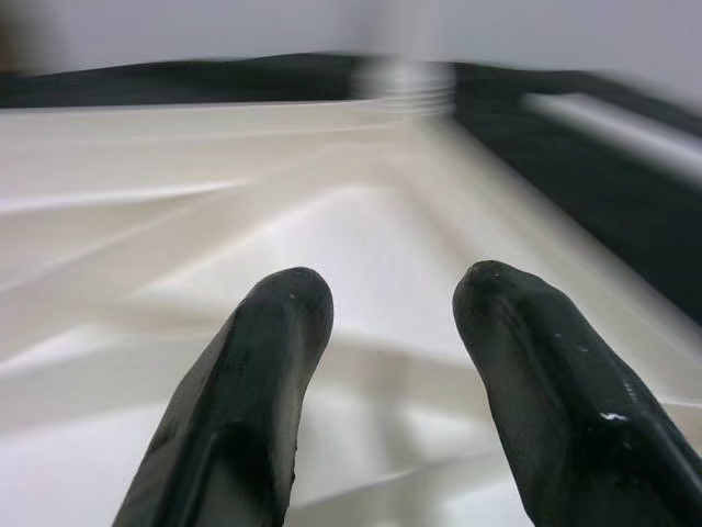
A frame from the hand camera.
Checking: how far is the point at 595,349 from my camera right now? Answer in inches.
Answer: ~2.5 inches
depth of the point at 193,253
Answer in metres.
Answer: ~0.218 metres
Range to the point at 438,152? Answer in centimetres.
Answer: ~31.9 centimetres
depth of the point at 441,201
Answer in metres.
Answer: ~0.284 metres
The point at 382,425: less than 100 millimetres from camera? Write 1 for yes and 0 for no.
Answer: 0
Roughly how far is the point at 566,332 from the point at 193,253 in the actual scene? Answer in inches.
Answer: ~7.4 inches
